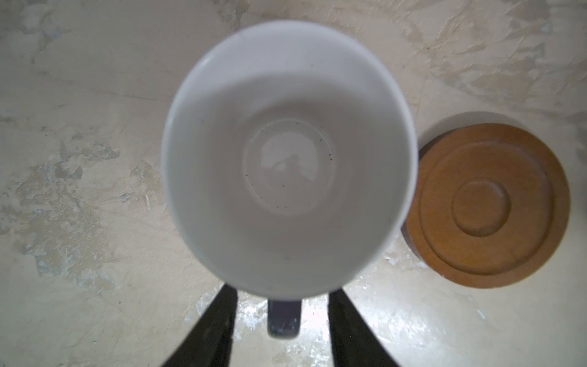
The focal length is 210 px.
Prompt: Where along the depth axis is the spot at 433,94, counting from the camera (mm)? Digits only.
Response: 152

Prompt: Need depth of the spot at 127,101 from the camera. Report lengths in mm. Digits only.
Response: 167

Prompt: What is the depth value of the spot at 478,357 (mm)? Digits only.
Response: 159

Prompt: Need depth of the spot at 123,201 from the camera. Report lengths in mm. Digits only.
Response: 171

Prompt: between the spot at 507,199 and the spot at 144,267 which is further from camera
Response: spot at 144,267

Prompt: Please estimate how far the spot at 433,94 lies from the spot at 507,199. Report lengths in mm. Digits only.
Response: 88

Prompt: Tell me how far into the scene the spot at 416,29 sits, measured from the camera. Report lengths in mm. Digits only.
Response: 151

